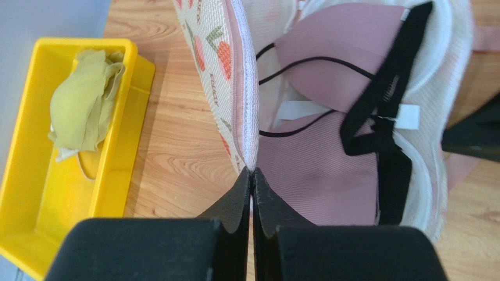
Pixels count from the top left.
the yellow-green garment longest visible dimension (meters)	0.168
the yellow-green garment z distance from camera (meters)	0.336
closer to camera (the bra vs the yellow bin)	bra
